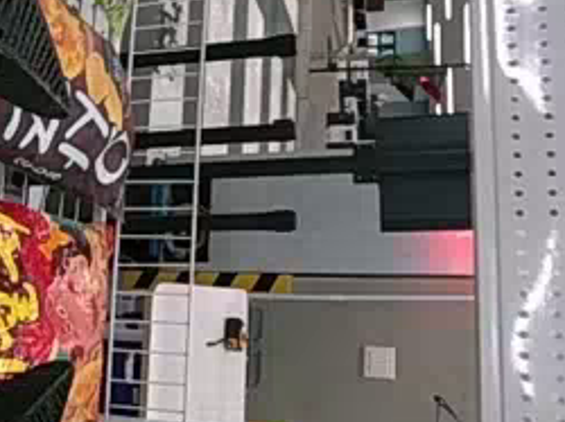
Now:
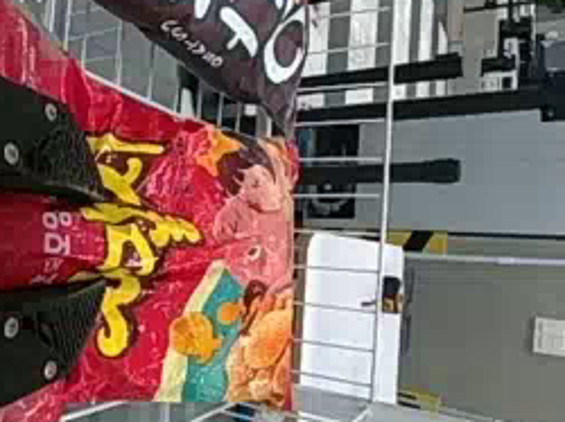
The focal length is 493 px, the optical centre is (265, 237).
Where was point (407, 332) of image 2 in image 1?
[257, 368]
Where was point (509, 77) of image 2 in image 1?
[350, 130]
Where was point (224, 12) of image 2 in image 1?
[61, 146]
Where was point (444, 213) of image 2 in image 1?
[284, 257]
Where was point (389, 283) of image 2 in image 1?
[232, 323]
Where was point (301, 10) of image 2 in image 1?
[124, 133]
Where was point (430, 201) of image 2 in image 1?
[272, 247]
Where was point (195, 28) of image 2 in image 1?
[39, 160]
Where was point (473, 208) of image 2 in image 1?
[312, 252]
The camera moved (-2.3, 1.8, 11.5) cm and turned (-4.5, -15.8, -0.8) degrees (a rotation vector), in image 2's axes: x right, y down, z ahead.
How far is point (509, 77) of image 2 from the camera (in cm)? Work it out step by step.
Match in image 1: (350, 130)
Lens distortion: small
With the camera's turn undone = (350, 130) rotated by (4.5, 15.8, 0.8) degrees = (507, 79)
Disparity in x = 507 - 509 = -2 px, too small to triangulate
Depth by eye: about 818.0 cm
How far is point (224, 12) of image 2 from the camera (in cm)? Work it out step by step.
Match in image 1: (61, 146)
Lens distortion: small
With the camera's turn undone = (61, 146) rotated by (4.5, 15.8, 0.8) degrees = (207, 111)
Disparity in y = 111 - 12 = 99 px
Pixels from centre = 111 - 237 = -126 px
Depth = (focal length * move down - pixels from centre * move ahead) / disparity = (493 * 1.8 - (-126) * 11.5) / 99 = (887.4 - (-1449)) / 99 = 2336.4 / 99 = 23.6 cm
